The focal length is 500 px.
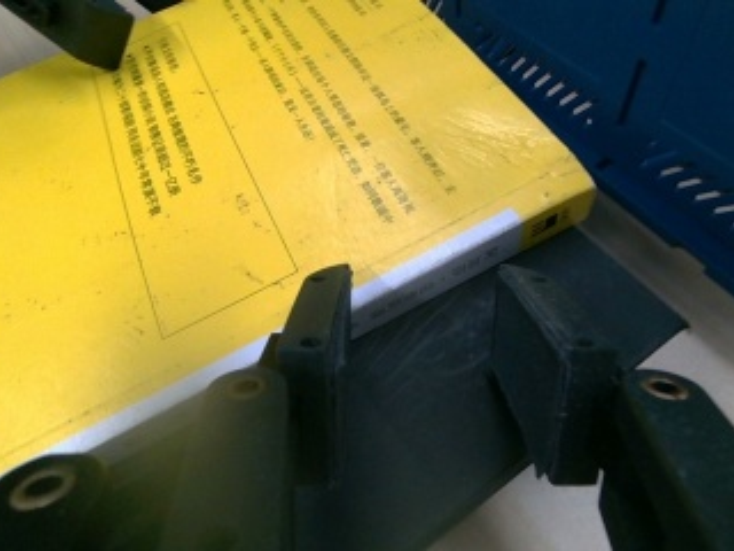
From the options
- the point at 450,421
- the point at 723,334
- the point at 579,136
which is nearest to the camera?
the point at 450,421

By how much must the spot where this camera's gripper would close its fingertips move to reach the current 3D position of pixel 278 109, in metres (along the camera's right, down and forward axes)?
(-0.035, -0.051, 0.022)

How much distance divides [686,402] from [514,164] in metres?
0.06

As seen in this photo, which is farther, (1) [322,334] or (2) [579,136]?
(2) [579,136]

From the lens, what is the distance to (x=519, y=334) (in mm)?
82

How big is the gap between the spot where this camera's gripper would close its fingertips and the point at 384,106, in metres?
0.05

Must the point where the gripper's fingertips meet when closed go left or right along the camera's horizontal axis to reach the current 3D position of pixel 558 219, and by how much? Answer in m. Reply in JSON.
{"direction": "right", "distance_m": 0.029}

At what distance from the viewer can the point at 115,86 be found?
6.22 inches

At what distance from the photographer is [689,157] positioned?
141mm

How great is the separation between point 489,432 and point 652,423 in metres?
0.04

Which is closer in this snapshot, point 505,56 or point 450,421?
point 450,421

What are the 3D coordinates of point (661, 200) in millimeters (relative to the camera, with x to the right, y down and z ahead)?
(96, -24, 158)

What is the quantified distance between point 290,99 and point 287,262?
5.8 cm

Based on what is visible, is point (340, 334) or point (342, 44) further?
point (342, 44)

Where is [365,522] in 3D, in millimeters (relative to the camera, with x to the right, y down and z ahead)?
(0, 48, 96)

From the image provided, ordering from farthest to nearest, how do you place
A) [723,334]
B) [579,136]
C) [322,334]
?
[579,136]
[723,334]
[322,334]

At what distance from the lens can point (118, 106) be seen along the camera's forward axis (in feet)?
0.49

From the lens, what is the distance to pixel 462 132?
4.50 inches

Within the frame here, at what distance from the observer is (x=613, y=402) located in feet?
0.22

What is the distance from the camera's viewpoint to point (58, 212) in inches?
4.86

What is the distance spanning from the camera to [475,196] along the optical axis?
4.01 inches

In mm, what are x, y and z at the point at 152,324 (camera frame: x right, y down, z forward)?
(-42, 10, 98)

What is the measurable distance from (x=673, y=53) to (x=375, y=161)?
0.09m

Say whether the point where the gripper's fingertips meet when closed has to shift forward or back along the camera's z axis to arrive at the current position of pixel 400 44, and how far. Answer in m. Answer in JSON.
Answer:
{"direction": "forward", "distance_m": 0.030}

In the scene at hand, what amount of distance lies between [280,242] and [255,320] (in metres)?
0.02

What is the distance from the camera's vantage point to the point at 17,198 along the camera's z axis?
0.426 ft

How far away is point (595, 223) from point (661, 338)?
7.3cm
